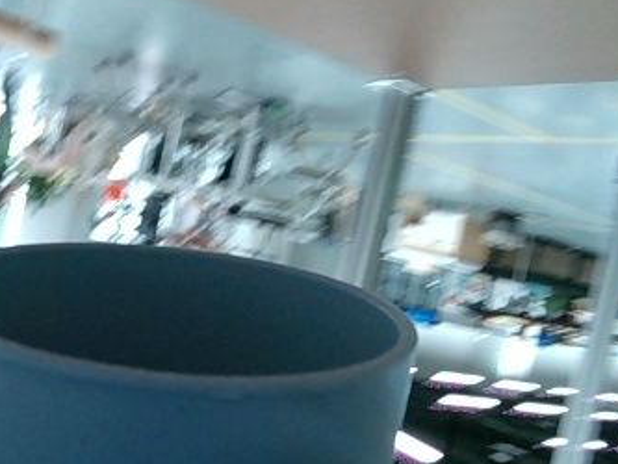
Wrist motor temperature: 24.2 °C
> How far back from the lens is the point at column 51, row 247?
12.7cm
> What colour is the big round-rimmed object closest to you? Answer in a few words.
Dark greyish blue
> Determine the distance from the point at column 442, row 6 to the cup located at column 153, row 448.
63.2cm
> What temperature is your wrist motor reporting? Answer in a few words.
24.2 °C
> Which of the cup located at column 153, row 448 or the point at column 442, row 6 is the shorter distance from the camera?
The cup located at column 153, row 448
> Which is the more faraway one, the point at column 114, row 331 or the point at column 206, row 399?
The point at column 114, row 331
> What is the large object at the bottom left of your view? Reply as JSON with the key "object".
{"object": "cup"}
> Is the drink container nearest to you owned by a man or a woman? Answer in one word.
Unknown
